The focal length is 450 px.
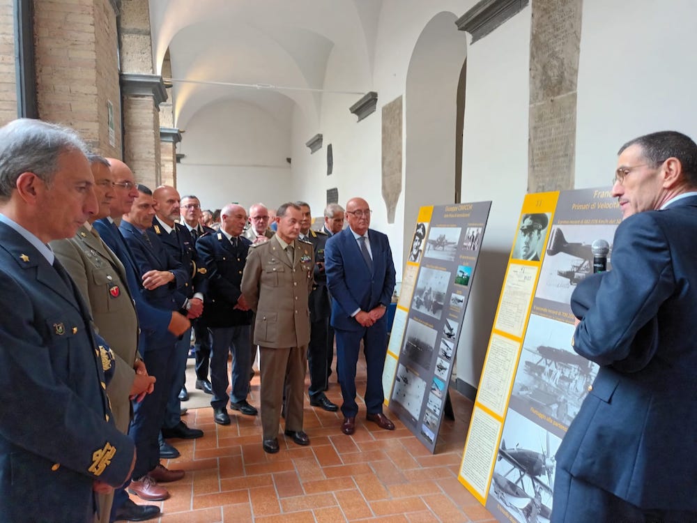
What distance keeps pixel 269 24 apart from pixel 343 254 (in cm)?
726

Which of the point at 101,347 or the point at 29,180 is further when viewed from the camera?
the point at 101,347

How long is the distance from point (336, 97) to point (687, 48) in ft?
25.1

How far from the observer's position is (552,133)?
3.28 m

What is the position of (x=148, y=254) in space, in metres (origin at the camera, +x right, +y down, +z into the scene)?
(-1.21, -0.04, 2.74)

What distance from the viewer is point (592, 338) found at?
1.24m

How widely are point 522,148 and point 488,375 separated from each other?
6.23ft

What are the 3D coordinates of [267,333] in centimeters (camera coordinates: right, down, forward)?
(-55, 49, 310)

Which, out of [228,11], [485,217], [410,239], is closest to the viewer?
[485,217]

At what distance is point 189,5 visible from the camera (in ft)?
24.4

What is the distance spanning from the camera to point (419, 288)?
12.4 feet

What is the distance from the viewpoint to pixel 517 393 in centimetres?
246

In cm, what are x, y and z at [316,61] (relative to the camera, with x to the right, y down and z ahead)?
(-71, -442, 1002)

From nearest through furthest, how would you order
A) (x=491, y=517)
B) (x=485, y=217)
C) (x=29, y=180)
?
(x=29, y=180) < (x=491, y=517) < (x=485, y=217)

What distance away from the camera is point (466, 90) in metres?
4.46

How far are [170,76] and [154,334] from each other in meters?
10.3

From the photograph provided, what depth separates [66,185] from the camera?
3.67ft

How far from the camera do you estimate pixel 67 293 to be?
1152 mm

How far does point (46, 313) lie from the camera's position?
1.04m

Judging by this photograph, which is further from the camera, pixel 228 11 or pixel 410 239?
pixel 228 11

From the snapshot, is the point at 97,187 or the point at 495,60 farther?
the point at 495,60

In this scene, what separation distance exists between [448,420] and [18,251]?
3.40 meters

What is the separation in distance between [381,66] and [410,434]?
5241 mm
